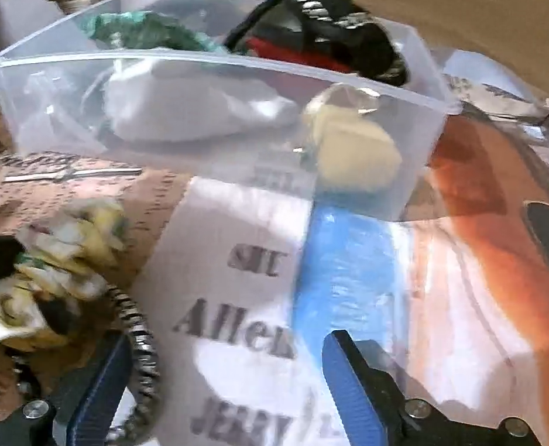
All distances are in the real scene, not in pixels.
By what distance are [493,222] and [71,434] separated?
0.224 metres

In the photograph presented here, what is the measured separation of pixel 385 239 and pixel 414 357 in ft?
0.211

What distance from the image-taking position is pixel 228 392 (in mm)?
109

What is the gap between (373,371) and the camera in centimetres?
8.9

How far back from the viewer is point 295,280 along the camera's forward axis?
0.487 feet

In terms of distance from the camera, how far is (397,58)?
173 mm

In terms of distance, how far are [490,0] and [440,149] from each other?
0.206 m

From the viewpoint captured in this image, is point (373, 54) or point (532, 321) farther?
point (373, 54)

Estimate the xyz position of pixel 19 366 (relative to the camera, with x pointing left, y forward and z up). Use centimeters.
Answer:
(9.2, 10.0, -5.1)

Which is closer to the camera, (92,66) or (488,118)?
(92,66)

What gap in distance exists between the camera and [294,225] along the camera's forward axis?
171 mm

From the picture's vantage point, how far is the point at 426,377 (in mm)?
113

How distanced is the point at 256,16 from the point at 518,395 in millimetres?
244

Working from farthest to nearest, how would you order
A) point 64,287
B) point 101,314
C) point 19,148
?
point 19,148 → point 101,314 → point 64,287

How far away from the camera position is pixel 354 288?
5.76 inches

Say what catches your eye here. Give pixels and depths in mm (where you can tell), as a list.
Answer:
- crumpled yellow floral cloth (61, 271): 99 mm
- white cloth (178, 107): 164 mm
- green cloth (143, 28): 187 mm
- black beaded band (143, 377)
- blue soft strip (342, 271): 153 mm
- clear plastic bin (50, 96)

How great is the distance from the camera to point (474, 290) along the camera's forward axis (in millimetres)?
147

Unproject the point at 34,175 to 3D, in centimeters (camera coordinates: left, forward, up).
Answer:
(15.1, 19.3, 3.3)
